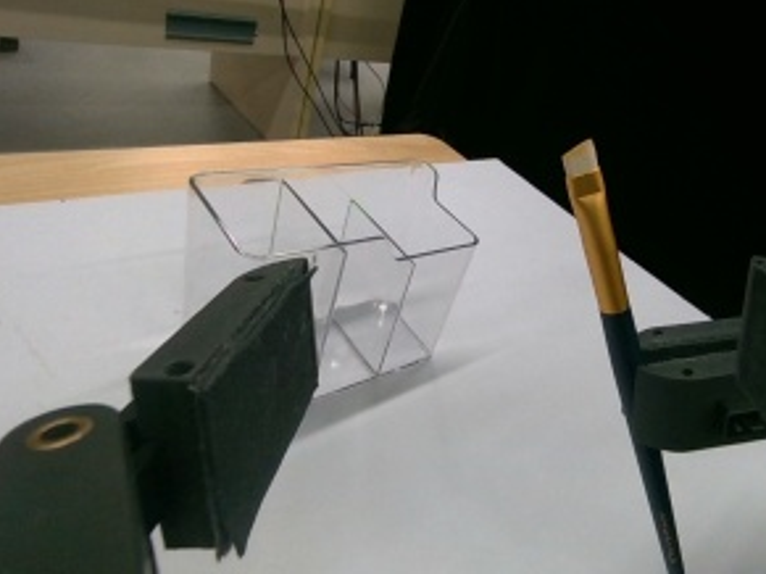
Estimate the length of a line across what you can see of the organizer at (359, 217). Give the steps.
True size ≈ 11.2 cm
Edge pixels: (326, 167), (337, 388)
Size in the image = √((337 − 326)² + (388 − 167)²) = 221 px
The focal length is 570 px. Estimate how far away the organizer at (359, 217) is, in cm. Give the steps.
Depth = focal length × true size / size in the image = 570 × 11.2 / 221 = 28.9 cm
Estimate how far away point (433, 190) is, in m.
0.316
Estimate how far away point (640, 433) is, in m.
0.144
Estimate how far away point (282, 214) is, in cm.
26.8
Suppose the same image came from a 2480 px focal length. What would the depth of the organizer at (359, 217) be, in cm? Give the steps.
Depth = focal length × true size / size in the image = 2480 × 11.2 / 221 = 125.7 cm
